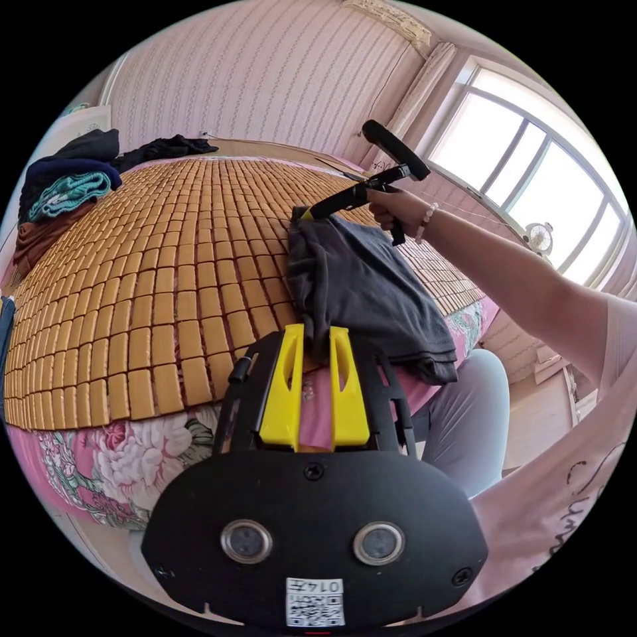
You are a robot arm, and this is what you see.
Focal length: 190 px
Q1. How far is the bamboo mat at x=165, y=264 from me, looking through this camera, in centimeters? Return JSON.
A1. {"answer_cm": 16}

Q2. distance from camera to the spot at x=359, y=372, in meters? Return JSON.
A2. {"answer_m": 0.09}

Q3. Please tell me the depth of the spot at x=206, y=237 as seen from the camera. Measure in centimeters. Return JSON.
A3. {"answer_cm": 20}

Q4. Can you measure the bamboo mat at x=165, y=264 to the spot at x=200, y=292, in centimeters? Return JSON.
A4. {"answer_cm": 7}

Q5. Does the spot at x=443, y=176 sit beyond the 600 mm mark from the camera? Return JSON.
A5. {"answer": true}

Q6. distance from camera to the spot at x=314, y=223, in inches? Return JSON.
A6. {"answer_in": 10}

